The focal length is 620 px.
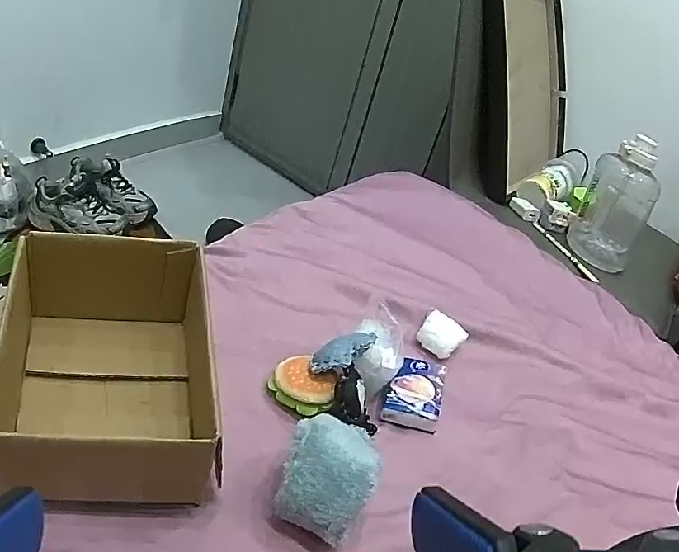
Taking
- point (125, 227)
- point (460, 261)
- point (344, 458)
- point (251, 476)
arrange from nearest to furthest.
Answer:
point (344, 458), point (251, 476), point (460, 261), point (125, 227)

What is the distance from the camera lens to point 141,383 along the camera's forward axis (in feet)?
1.541

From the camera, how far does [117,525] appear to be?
0.372 m

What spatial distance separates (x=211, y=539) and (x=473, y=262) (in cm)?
47.9

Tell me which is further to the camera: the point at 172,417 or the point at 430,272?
the point at 430,272

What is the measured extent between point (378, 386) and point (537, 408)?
0.174 meters

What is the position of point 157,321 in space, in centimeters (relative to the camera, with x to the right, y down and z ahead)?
(-15.9, 3.9, 52.3)

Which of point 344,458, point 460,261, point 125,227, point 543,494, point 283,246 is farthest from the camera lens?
point 125,227

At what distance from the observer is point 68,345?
47.4cm

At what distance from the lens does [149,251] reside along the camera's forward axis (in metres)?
0.481

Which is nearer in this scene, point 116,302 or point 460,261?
point 116,302

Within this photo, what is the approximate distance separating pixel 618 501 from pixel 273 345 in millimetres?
355

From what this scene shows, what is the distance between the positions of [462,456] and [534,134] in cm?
76.4

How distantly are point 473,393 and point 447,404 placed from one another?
3.5 centimetres

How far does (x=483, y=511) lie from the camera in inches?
18.13

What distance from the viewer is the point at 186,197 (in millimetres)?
1528

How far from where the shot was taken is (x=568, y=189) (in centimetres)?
105.6

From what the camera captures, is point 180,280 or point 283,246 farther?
point 283,246

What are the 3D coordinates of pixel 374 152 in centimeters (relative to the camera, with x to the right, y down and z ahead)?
(9.5, -31.5, 155.0)

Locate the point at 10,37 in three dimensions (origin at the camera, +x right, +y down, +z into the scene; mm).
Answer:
(-688, -548, 1136)

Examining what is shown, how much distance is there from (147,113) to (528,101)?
3.346 feet

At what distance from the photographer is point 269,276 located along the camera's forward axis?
0.620 meters

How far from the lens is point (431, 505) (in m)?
0.128
